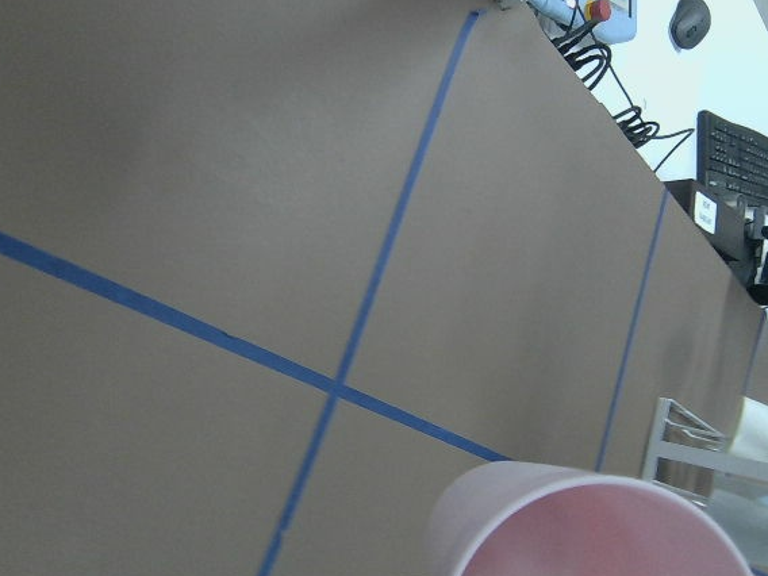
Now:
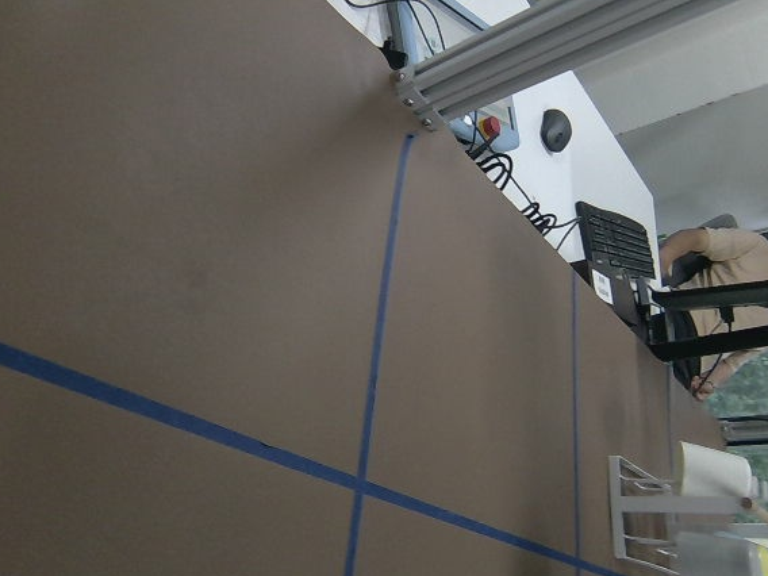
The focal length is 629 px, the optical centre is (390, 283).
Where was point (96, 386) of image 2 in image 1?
[34, 251]
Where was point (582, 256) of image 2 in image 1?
[691, 174]
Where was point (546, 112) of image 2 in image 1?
[683, 0]
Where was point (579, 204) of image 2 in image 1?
[702, 114]
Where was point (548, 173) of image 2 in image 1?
[668, 73]
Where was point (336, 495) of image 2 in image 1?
[304, 394]
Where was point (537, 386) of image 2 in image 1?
[583, 313]
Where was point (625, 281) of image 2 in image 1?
[738, 210]
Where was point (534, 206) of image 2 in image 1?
[636, 110]
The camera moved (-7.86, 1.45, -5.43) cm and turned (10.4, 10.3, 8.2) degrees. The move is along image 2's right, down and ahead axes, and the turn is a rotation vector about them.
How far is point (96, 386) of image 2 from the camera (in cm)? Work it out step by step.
In image 1: (34, 251)
Lens distortion: small
Corrected for the turn = (34, 251) rotated by (-10.4, -10.3, -8.2) degrees = (-134, 437)
Shift in x = -134 − 96 = -230 px
Pixels from centre = -134 − 390 = -524 px
Depth = (focal length × move right − pixels from centre × move ahead) / shift = (629 × (-7.86) − (-524) × (-5.43)) / (-230) = (-4943.94 − 2845.32) / (-230) = -7789.26 / (-230) = 33.9 cm
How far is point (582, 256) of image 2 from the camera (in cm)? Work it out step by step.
In image 1: (691, 174)
Lens distortion: small
Corrected for the turn = (691, 174) rotated by (-10.4, -10.3, -8.2) degrees = (549, 262)
Shift in x = 549 − 582 = -33 px
Pixels from centre = 549 − 390 = 159 px
Depth = (focal length × move right − pixels from centre × move ahead) / shift = (629 × (-7.86) − 159 × (-5.43)) / (-33) = (-4943.94 − (-863.37)) / (-33) = -4080.57 / (-33) = 123.7 cm
